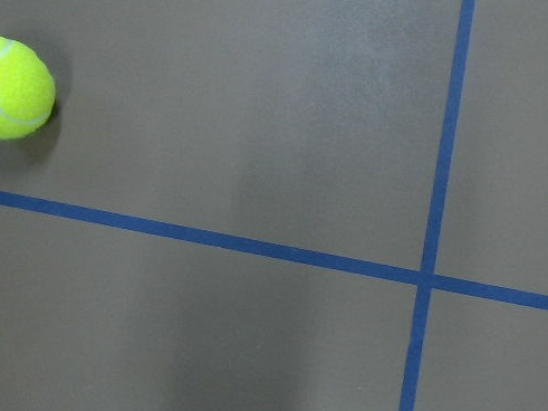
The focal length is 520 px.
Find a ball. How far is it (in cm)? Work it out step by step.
Location: (2, 84)
Edge pixels: (3, 38), (3, 139)
Size in the image = 139 − 38 = 101 px
True size ≈ 6.5 cm
Depth = focal length × true size / size in the image = 520 × 6.5 / 101 = 33.5 cm
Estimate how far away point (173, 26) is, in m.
0.397
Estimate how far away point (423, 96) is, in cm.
38.7
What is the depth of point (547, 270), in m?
0.367
